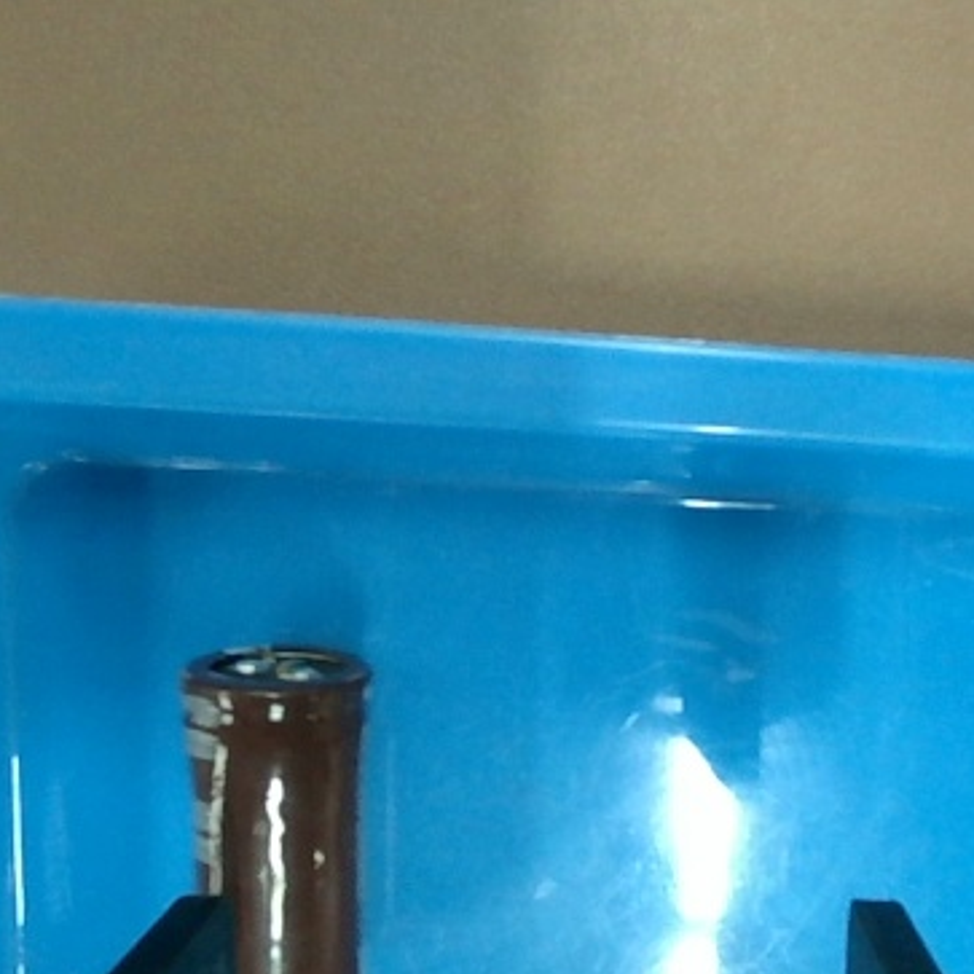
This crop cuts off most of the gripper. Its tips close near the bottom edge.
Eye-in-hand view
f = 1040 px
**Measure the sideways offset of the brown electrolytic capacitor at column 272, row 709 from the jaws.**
left by 4.0 cm

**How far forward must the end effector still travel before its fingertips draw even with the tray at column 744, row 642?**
2.7 cm

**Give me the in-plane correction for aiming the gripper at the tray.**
right by 3.5 cm and up by 4.7 cm

